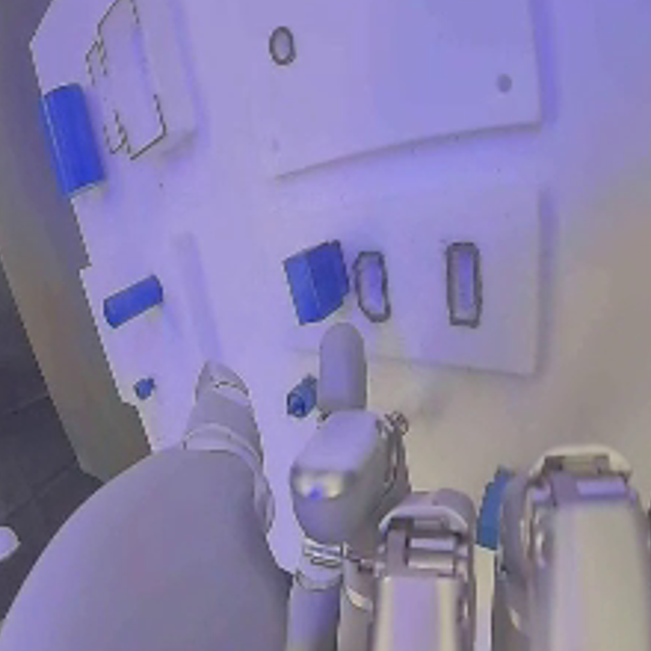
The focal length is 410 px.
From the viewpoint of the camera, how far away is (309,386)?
0.669 ft

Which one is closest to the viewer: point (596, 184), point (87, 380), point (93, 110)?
point (596, 184)

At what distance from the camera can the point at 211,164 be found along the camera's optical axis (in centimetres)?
20.1

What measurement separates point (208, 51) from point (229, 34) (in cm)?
1.6

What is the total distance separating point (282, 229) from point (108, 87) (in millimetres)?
133

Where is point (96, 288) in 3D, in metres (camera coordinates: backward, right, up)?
(-0.295, -0.181, 0.032)

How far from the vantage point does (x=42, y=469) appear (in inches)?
39.32

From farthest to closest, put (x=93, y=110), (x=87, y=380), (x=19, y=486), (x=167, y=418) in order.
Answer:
(x=19, y=486)
(x=87, y=380)
(x=167, y=418)
(x=93, y=110)

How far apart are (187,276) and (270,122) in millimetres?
94

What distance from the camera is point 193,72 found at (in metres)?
0.188

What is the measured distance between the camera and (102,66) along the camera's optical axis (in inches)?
8.09

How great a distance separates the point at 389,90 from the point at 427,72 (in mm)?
15

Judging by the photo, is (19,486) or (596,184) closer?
(596,184)

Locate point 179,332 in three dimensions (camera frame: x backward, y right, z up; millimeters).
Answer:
(-246, -92, -1)

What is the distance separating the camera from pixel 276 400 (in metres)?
0.229

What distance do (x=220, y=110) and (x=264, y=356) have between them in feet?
0.346

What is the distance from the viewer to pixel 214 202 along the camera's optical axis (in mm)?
208

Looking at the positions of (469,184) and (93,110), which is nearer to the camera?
(469,184)

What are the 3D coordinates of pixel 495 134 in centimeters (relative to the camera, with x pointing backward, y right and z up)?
(-12.6, 5.5, 5.1)

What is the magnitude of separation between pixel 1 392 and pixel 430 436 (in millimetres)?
1161

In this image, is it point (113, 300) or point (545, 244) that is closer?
point (545, 244)

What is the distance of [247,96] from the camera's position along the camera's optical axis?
0.173 m

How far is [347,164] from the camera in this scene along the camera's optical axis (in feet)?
0.523
